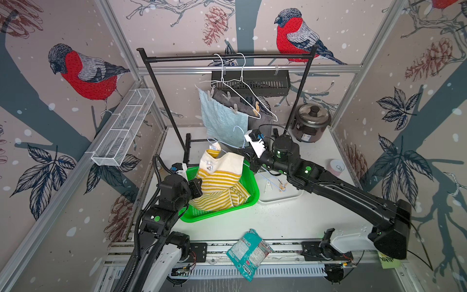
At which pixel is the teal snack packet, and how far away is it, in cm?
(250, 252), 71.8 cm
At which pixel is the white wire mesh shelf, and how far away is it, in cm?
(118, 138), 75.5 cm
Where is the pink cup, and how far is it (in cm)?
(338, 166), 95.7 cm
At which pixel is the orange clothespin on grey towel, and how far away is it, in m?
(256, 105), 0.744 m
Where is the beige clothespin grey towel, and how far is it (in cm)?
(228, 98), 81.7 cm
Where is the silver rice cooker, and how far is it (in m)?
(311, 120), 1.016 m
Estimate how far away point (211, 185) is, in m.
0.767
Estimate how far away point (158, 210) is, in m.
0.528
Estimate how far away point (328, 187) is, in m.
0.476
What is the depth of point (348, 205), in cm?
46.0
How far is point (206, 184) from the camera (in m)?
0.752
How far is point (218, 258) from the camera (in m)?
0.739
